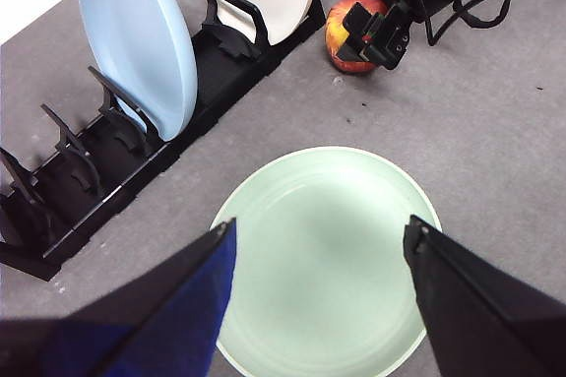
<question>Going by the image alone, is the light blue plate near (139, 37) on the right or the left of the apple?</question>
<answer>left</answer>
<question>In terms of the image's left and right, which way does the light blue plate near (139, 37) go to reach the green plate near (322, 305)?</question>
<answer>right</answer>
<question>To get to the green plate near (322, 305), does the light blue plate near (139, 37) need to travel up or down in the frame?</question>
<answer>down</answer>
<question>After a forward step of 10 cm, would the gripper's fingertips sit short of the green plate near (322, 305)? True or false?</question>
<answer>true</answer>
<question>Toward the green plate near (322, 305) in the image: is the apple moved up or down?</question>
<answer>down</answer>
